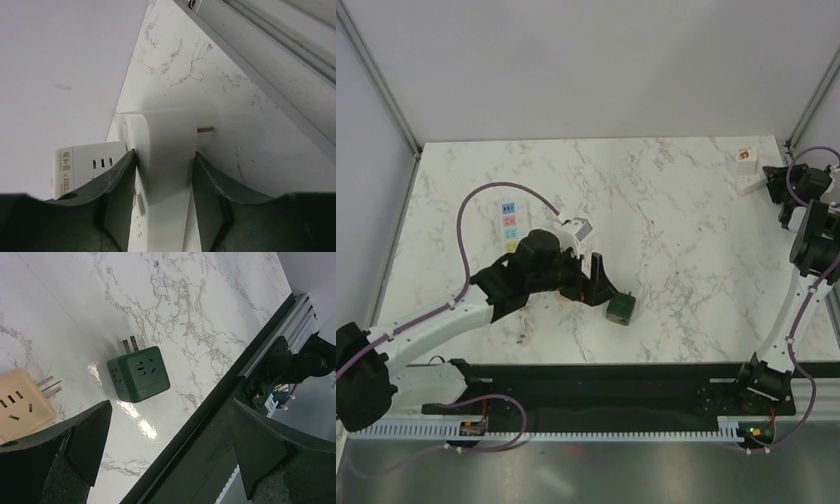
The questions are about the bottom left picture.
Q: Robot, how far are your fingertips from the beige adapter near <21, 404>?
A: Around 13.0 centimetres to the beige adapter near <21, 404>.
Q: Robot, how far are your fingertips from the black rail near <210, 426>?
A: Around 24.0 centimetres to the black rail near <210, 426>.
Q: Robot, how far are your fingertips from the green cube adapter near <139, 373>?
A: Around 9.8 centimetres to the green cube adapter near <139, 373>.
